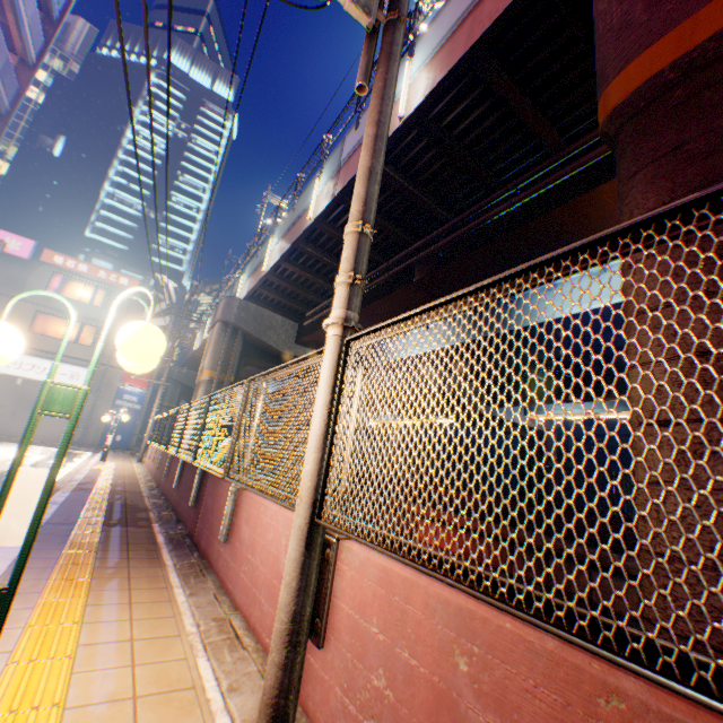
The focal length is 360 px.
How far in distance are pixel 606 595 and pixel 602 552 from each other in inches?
41.9

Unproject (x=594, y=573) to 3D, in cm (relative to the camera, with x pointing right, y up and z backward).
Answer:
(646, -587, -1002)

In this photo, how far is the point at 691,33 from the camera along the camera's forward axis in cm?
274

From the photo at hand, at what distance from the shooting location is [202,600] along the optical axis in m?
3.43

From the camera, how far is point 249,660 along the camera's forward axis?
2.54m

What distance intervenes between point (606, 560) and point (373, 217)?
453 inches

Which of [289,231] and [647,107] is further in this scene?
[289,231]

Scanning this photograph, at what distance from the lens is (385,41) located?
328 centimetres

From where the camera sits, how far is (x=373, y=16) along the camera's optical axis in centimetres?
324

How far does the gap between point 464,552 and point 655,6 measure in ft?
48.4

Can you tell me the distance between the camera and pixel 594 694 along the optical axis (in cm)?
103

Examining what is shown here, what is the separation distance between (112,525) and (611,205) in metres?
11.6

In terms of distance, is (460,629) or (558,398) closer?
(460,629)

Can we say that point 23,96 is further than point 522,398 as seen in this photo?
No

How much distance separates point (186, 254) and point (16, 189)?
20759 mm

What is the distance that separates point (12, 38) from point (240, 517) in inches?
1029

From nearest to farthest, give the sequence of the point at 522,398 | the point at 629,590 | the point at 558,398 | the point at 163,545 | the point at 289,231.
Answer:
the point at 163,545
the point at 629,590
the point at 289,231
the point at 558,398
the point at 522,398

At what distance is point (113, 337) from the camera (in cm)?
2661

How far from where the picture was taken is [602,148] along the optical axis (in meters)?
7.43

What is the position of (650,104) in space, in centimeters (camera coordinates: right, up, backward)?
(234, 208, -293)

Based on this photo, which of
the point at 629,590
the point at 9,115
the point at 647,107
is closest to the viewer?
the point at 647,107

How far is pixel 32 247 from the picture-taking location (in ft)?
80.9

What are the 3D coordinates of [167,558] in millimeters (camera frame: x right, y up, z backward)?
(-2428, -2471, -4531)
